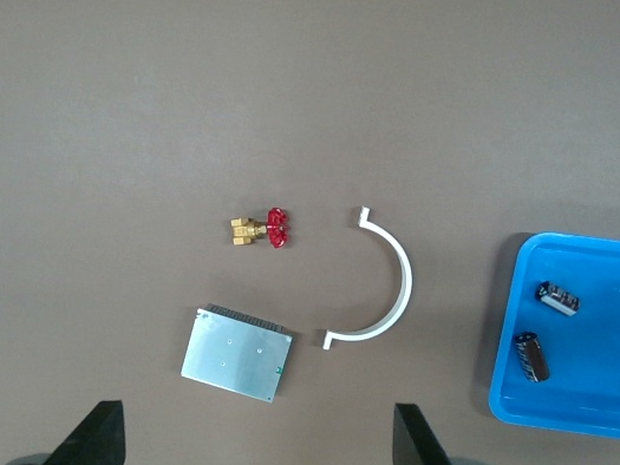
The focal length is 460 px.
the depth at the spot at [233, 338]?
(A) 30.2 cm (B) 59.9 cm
B
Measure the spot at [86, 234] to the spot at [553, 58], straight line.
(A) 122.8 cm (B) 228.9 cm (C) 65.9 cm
C
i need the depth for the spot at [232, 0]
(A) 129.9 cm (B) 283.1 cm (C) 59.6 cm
C
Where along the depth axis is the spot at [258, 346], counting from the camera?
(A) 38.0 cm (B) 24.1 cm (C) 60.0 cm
C
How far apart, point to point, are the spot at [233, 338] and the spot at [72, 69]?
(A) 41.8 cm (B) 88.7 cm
A
